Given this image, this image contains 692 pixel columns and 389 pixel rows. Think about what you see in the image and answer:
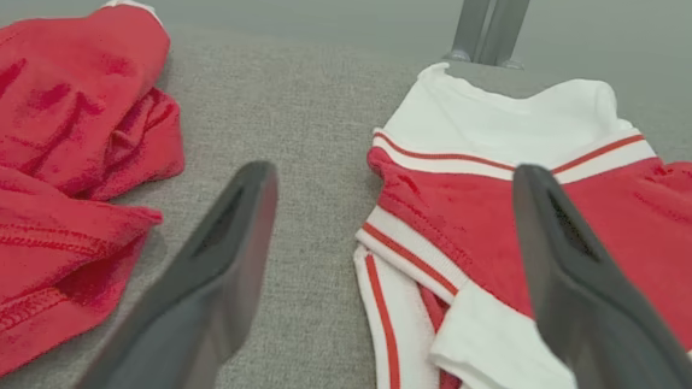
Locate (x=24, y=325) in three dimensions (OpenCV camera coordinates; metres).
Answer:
(-0.100, 0.041, 0.189)

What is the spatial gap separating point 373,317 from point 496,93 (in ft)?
0.714

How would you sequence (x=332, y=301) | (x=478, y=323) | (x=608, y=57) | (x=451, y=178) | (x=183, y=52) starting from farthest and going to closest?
(x=608, y=57) → (x=183, y=52) → (x=451, y=178) → (x=332, y=301) → (x=478, y=323)

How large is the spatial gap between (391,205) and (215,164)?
91 millimetres

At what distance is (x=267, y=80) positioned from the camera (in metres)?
0.355

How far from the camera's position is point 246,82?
349mm

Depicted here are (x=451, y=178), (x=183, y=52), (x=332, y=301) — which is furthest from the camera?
(x=183, y=52)

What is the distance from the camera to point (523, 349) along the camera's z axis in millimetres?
202

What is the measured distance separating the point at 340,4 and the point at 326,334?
556 mm

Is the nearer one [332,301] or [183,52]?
[332,301]

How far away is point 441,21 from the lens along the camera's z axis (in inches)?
27.84

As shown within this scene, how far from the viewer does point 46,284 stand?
0.650 feet

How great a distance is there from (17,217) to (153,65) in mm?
119

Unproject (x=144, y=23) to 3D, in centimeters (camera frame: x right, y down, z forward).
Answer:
(-11.9, -10.1, 34.5)

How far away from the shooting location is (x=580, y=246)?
8.5cm

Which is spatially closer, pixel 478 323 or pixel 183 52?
pixel 478 323

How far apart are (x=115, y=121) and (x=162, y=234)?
2.04 inches

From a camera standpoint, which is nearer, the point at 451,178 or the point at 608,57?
the point at 451,178

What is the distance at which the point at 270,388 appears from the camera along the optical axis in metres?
0.201

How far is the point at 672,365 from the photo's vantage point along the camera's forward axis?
0.067m

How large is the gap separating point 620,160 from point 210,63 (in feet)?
0.807

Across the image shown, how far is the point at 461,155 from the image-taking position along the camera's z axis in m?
0.289

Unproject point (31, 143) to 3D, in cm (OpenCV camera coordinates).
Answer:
(-11.9, -2.0, 22.8)
